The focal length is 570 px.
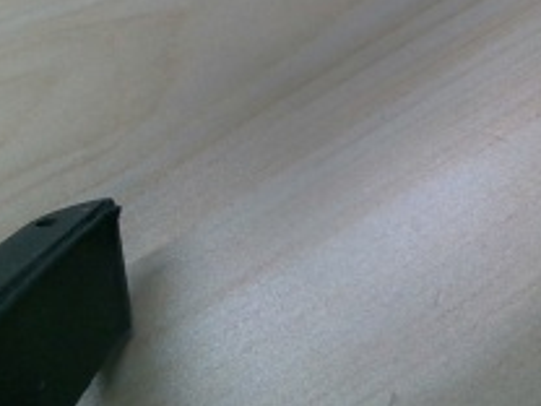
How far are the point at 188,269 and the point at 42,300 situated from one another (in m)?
0.04

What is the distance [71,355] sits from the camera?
3.03 inches

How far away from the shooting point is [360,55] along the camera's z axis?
12.2 cm

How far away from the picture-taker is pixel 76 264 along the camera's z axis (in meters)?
0.08

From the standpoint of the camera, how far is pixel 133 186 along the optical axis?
0.12 meters

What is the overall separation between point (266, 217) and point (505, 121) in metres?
0.05

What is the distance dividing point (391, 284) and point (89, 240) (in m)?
0.05

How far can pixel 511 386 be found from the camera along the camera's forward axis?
0.09 meters

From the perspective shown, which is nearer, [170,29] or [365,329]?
[365,329]

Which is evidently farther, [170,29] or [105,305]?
[170,29]

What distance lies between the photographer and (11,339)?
0.07 meters

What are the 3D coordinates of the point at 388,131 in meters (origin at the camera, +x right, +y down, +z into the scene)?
(0.024, -0.015, 0.114)

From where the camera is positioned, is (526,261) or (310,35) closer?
(526,261)

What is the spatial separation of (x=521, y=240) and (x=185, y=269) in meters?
0.06

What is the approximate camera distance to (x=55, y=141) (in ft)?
0.40

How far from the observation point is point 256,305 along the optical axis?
0.10m

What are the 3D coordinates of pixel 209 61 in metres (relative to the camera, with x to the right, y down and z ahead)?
(-0.013, -0.031, 0.126)

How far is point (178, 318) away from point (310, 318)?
0.02 m

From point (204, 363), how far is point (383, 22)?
8.2 cm

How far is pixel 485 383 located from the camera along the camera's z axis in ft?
0.30

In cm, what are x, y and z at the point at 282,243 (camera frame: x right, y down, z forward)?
(0.3, 0.8, 10.7)
